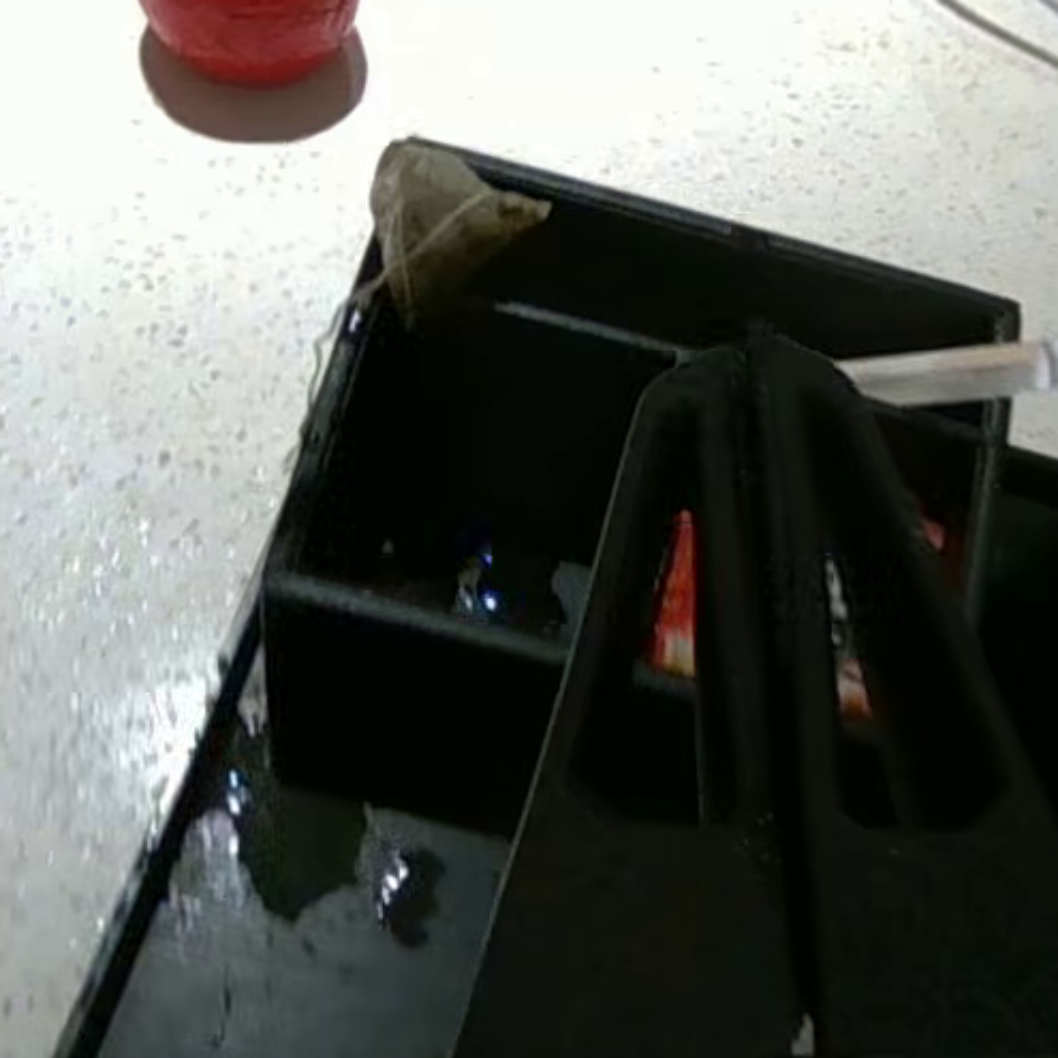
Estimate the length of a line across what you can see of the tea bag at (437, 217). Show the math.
Physical span ≈ 3.4 cm
Edge pixels: (384, 153), (478, 266)
Span in pixels = √((478 − 384)² + (266 − 153)²) = 147 px
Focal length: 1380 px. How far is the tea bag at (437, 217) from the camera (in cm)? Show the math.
Depth = focal length × physical span ÷ span in pixels = 1380 × 3.4 ÷ 147 = 31.9 cm
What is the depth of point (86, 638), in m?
0.353
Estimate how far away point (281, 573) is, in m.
0.299
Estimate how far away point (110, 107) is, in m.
0.453
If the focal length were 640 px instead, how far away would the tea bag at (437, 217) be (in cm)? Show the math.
Depth = focal length × physical span ÷ span in pixels = 640 × 3.4 ÷ 147 = 14.8 cm
